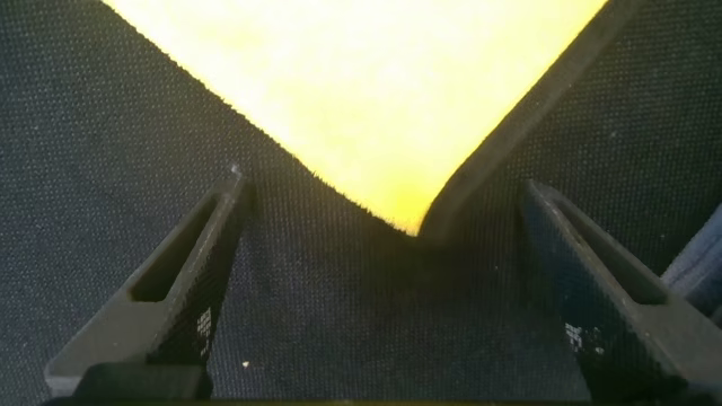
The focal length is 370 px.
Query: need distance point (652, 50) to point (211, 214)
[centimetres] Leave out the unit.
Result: 14.9
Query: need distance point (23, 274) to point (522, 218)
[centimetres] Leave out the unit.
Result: 17.7
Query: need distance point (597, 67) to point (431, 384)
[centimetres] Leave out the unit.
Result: 12.6
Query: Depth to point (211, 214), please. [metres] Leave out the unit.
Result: 0.103
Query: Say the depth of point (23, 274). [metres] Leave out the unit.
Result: 0.128
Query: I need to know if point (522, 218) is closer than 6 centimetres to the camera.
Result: nope
